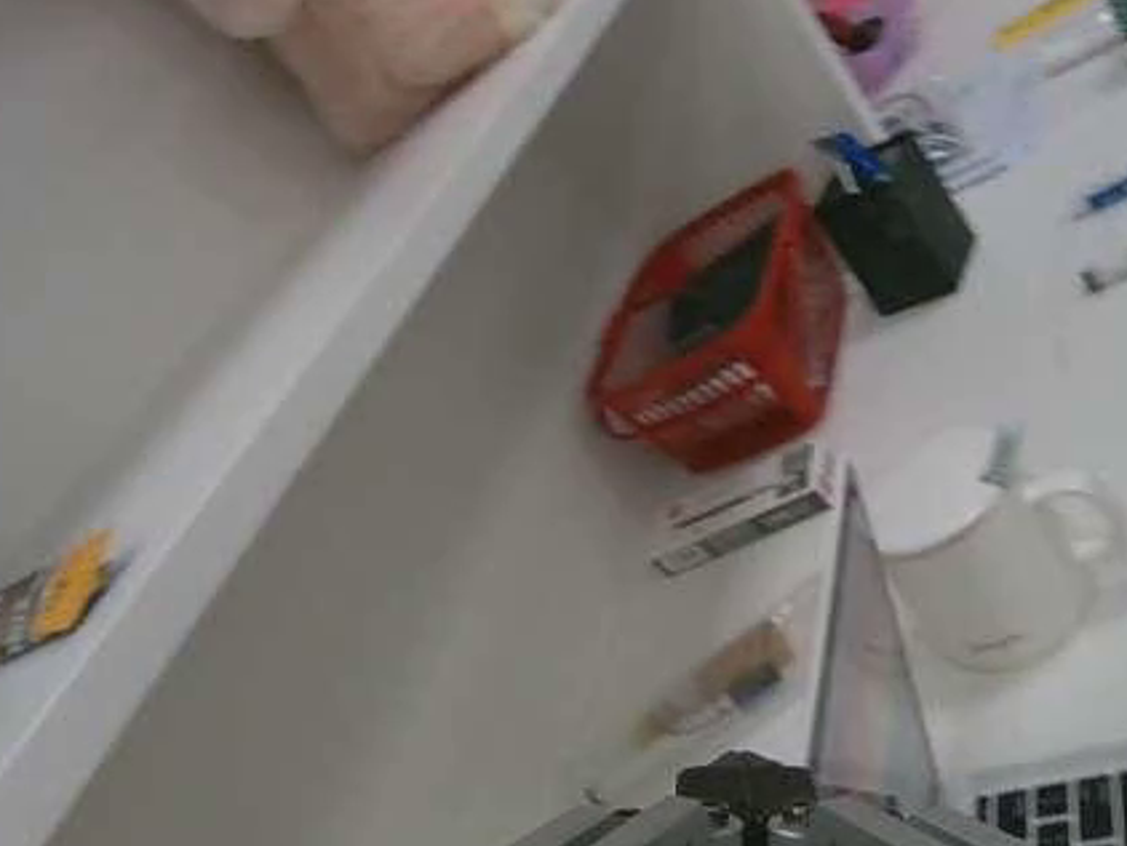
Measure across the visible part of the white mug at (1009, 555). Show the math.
Physical span ≈ 11.6 cm
Edges: (928, 445), (1069, 636)
Apparent span = √((1069 − 928)² + (636 − 445)²) = 237 px
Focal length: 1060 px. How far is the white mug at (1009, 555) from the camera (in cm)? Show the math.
Depth = focal length × physical span ÷ apparent span = 1060 × 11.6 ÷ 237 = 51.9 cm
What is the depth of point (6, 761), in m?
0.236
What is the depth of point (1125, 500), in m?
0.557
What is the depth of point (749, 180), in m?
0.908
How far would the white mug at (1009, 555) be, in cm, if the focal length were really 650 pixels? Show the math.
Depth = focal length × physical span ÷ apparent span = 650 × 11.6 ÷ 237 = 31.8 cm
